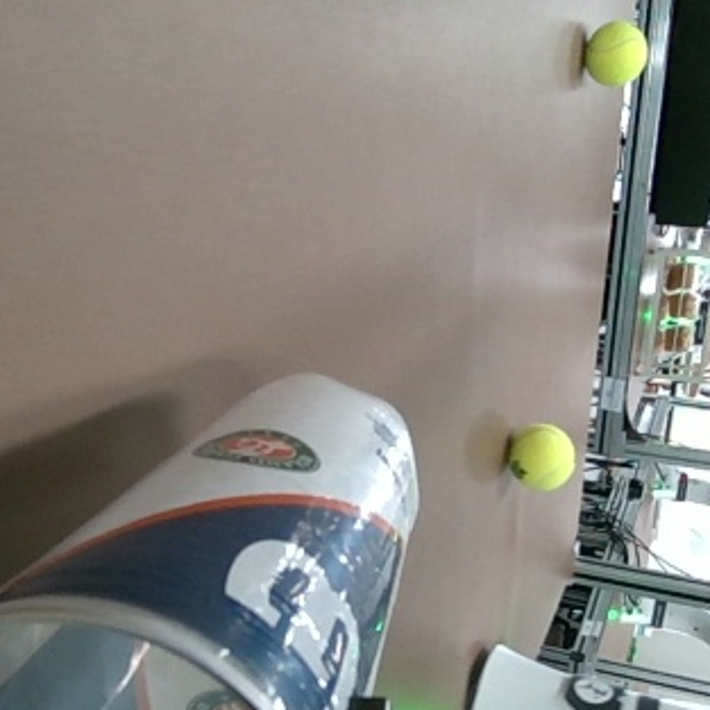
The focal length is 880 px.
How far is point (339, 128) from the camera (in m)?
0.41
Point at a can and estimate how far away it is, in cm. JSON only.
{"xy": [200, 631], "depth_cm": 12.5}
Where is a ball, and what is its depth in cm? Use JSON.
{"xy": [620, 46], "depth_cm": 88.2}
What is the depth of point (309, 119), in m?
0.38
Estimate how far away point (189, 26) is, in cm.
29.4
